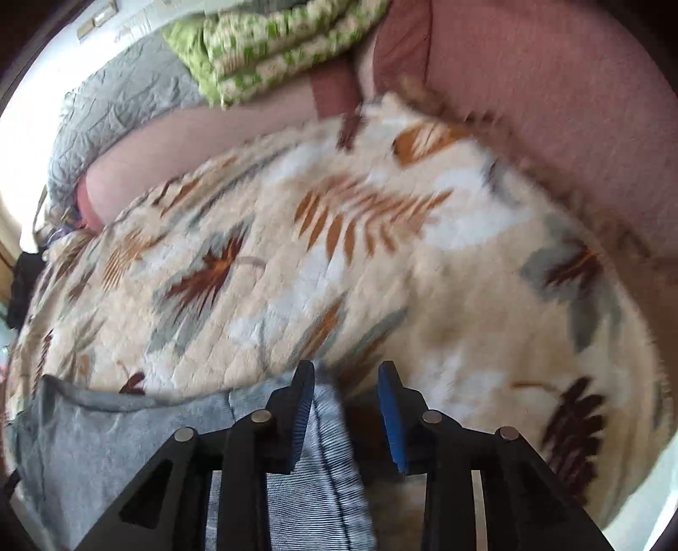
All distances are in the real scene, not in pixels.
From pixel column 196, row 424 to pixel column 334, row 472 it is 3.7 inches.
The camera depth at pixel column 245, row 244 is 9.7 inches.
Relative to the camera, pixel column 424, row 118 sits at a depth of 14.1 inches.
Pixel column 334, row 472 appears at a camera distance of 4.0 inches.
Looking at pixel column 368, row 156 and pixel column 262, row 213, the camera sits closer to pixel column 262, row 213.
